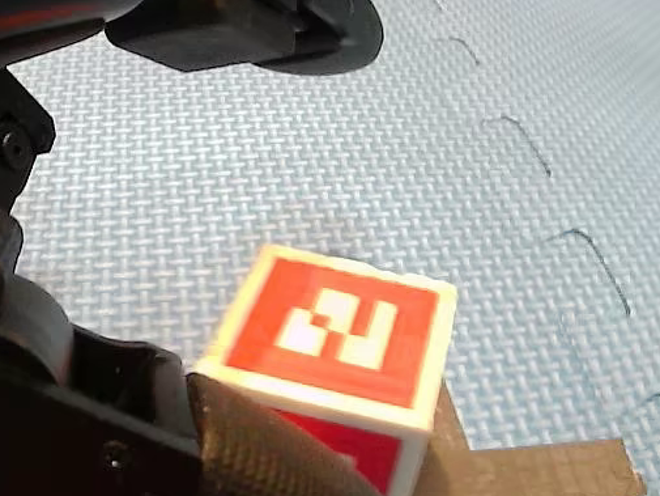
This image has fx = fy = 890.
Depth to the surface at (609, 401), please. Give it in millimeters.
~190mm
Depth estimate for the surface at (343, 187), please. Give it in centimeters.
~22.8cm
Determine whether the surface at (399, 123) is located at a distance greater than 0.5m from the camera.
No
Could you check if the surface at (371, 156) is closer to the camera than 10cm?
No
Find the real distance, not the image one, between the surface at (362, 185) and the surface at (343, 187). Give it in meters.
~0.005m
